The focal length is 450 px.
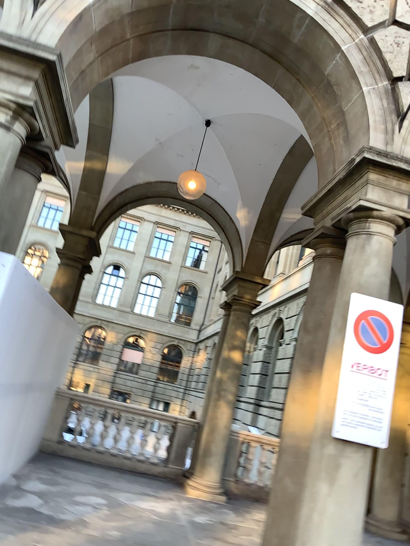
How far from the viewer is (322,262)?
3.97m

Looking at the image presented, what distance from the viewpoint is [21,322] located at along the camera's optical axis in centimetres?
420

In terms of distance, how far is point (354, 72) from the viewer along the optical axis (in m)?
3.80

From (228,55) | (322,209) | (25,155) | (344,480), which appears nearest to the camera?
(344,480)

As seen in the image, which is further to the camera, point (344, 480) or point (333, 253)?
point (333, 253)

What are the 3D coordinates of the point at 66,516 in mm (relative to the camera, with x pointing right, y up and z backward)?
(-1316, -2375, -4328)

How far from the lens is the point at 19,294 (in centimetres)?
391

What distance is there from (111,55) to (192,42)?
840mm

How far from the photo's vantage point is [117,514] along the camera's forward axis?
4734mm

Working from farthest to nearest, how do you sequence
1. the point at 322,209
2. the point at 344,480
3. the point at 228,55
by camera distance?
the point at 228,55 → the point at 322,209 → the point at 344,480

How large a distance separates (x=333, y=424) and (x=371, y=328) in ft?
2.39

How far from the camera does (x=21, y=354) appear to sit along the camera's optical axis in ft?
14.8

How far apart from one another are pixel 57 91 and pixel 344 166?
2429 millimetres

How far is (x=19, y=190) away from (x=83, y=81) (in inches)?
49.9

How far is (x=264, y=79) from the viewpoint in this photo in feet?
16.0

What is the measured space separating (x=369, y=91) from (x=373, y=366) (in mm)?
2237

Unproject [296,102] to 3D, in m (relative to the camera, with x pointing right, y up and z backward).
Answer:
(0.97, 1.74, -4.78)

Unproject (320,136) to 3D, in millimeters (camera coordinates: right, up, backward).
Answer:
(1159, 1308, -4539)

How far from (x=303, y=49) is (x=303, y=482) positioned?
143 inches

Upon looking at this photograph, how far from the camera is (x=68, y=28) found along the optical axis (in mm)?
3455

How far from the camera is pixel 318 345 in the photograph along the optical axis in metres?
3.73

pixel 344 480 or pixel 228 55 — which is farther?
pixel 228 55

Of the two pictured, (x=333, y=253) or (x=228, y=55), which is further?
(x=228, y=55)
